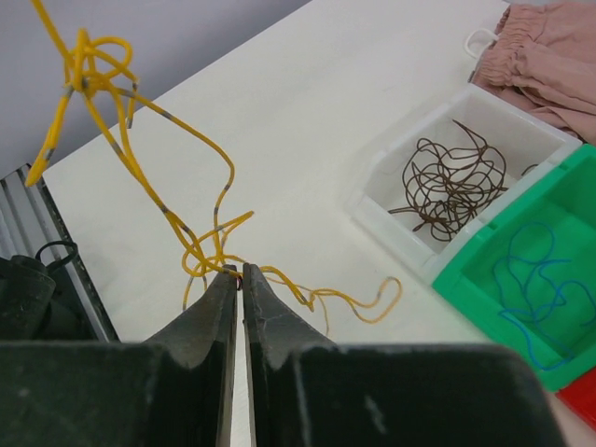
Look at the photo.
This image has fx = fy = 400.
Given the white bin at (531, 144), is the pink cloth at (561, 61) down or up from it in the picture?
up
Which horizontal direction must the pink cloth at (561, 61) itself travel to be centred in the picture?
left
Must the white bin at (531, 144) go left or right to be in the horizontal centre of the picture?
left
